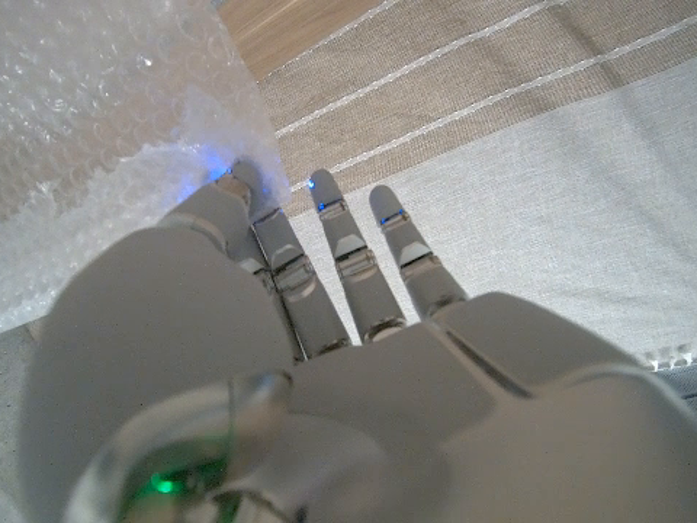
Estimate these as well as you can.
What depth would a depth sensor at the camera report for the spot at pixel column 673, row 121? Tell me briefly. Maybe 25.9 inches.
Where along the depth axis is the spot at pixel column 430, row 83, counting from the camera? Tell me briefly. Approximately 25.6 inches.
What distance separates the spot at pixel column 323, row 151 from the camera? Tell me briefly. I'd estimate 27.0 inches.
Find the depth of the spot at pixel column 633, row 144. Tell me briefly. Around 26.3 inches.
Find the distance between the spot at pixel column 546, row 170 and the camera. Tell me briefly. Somewhere near 26.9 inches.
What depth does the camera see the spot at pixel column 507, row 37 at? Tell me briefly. About 24.9 inches.
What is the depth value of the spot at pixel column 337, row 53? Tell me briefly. 25.2 inches or so.
